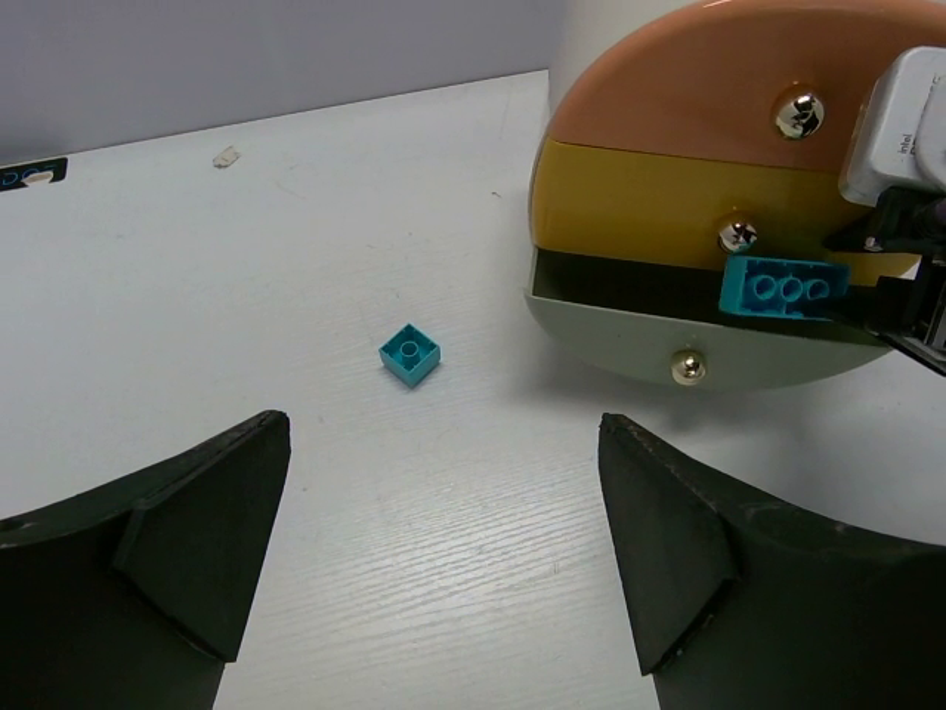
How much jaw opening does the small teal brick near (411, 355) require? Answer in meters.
Just about 0.038 meters.
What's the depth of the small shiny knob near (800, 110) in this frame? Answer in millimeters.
About 253 millimeters from the camera.
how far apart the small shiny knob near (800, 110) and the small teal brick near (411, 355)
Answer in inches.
approx 10.6 inches
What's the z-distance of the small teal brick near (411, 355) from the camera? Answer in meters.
Its depth is about 0.416 meters.
